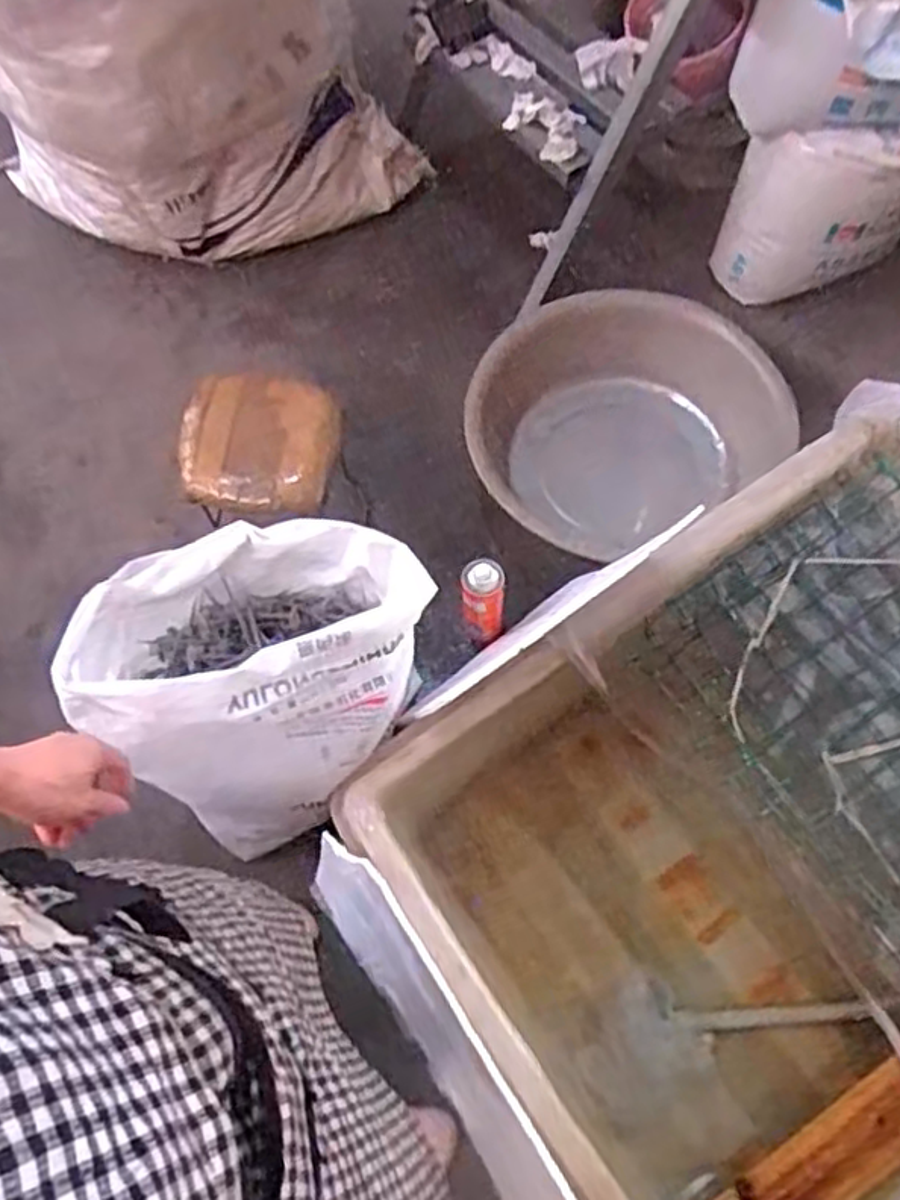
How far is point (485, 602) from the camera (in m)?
1.372
